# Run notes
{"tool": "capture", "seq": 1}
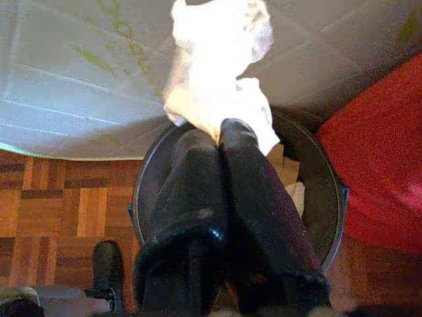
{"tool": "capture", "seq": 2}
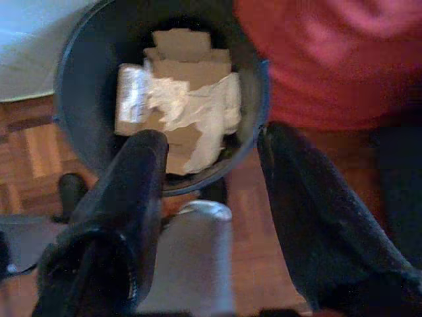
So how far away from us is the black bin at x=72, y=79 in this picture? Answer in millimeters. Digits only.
387
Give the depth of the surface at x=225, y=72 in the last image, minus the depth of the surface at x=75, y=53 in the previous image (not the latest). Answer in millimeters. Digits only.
210
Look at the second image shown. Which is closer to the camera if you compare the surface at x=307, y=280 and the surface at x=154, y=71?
surface at x=307, y=280
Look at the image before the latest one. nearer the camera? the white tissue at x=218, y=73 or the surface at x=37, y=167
white tissue at x=218, y=73
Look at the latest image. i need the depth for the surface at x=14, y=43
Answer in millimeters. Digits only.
401
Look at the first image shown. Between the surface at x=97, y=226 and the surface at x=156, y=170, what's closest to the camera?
surface at x=156, y=170
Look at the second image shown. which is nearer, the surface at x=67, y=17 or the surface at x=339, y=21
surface at x=339, y=21
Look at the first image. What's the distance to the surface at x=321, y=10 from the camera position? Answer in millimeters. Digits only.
206
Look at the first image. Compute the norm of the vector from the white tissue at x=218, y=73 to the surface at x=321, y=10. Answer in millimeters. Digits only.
147
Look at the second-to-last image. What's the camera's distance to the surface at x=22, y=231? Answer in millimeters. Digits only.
692
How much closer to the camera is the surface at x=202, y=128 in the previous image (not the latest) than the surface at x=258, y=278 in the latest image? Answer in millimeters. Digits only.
528
